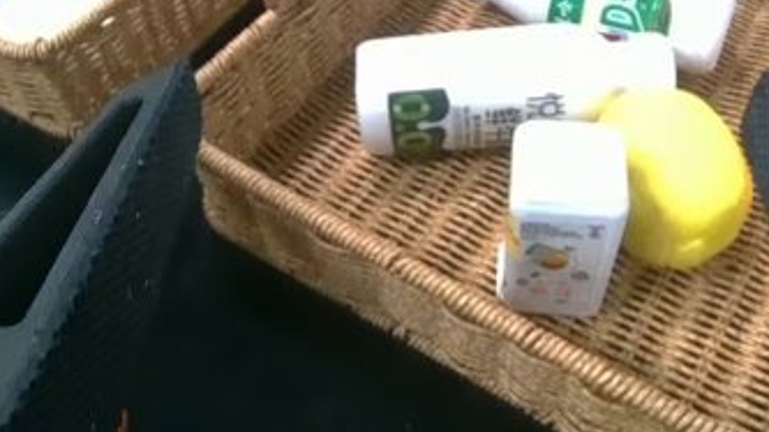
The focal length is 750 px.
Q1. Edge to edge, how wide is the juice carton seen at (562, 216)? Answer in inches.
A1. 1.6 in.

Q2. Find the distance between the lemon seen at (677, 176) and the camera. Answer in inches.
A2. 11.7 in.

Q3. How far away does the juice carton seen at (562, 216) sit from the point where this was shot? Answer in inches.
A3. 10.5 in.

